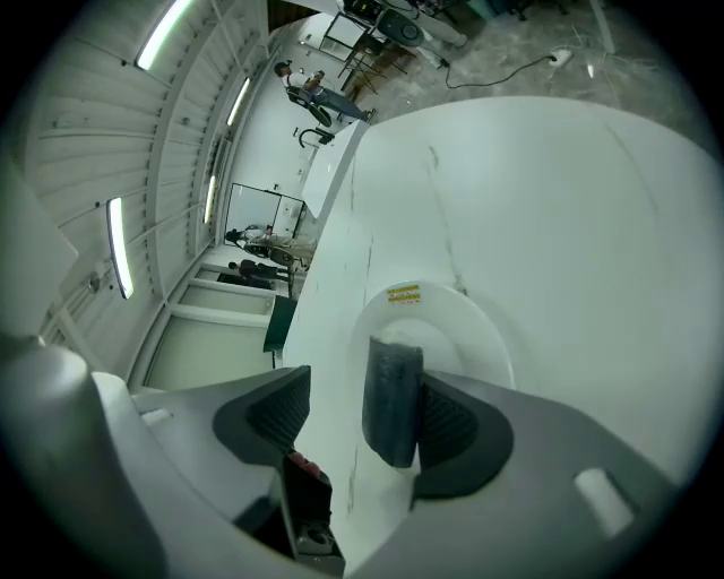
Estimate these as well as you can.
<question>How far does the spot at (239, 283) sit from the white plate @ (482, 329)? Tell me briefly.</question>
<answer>Just about 537.9 cm.</answer>
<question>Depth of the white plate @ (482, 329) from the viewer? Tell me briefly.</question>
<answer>9.2 cm or so.</answer>
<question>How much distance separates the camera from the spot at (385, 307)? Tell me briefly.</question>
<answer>Approximately 16.0 cm.</answer>
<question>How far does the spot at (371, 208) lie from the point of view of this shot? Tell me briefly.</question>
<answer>It's 22.3 cm away.</answer>
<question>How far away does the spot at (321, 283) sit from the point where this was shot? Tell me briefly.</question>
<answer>Depth: 34.4 cm.</answer>
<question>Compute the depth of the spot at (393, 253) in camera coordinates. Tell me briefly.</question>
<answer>About 17.6 cm.</answer>
